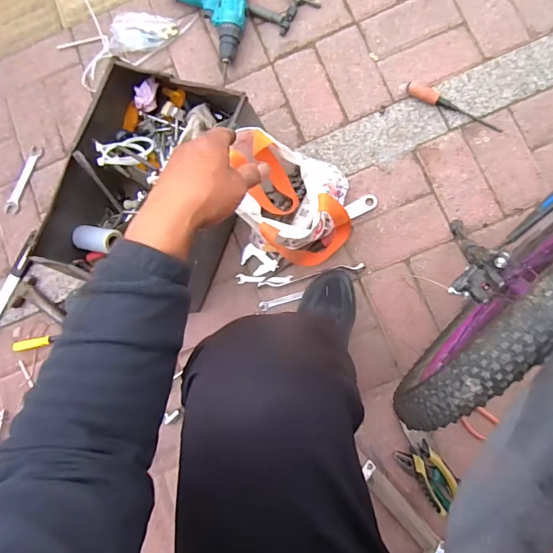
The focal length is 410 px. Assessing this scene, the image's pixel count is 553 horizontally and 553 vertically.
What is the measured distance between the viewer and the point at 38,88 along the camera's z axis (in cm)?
94.0

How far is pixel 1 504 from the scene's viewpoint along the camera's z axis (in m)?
0.282

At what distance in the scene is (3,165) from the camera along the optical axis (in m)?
0.973

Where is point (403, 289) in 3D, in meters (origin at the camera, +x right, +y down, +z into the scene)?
(0.247, 0.023, 0.780)

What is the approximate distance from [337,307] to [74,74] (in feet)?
2.545

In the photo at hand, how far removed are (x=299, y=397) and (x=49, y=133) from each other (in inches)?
35.19

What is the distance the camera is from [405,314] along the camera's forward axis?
0.777 metres

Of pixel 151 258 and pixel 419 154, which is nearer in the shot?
pixel 151 258

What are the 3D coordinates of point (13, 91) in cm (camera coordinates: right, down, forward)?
(-58.2, -41.8, 95.1)

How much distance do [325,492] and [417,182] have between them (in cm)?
61.7

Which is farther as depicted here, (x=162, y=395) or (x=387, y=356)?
(x=387, y=356)

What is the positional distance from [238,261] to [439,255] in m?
0.399

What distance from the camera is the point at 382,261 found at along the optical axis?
0.790m

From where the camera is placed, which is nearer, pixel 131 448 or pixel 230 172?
pixel 131 448

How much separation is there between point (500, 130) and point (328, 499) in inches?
28.74

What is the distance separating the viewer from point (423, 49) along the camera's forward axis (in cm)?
78.9

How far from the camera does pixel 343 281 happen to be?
75.8 cm

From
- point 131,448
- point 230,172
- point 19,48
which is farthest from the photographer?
point 19,48

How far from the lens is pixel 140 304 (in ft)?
1.135

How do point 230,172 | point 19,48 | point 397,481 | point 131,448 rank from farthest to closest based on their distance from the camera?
point 19,48 > point 397,481 > point 230,172 > point 131,448

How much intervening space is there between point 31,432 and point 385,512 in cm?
62.5

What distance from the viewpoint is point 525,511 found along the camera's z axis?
10.95 inches

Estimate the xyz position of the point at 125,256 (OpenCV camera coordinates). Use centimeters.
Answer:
(-12.0, -1.8, 34.5)
